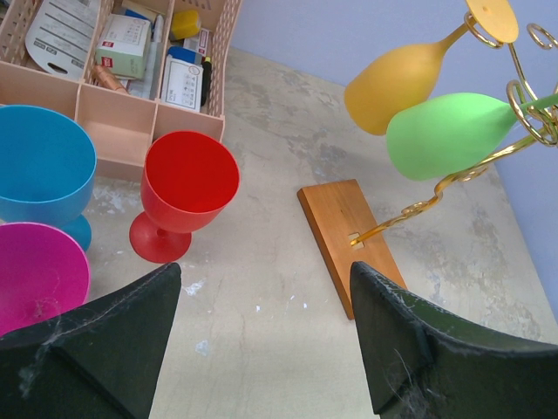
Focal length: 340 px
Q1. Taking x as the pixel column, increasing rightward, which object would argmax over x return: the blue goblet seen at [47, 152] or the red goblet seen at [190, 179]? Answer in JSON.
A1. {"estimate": "the red goblet"}

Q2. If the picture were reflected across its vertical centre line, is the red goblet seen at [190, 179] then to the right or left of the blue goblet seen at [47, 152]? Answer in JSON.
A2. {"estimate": "left"}

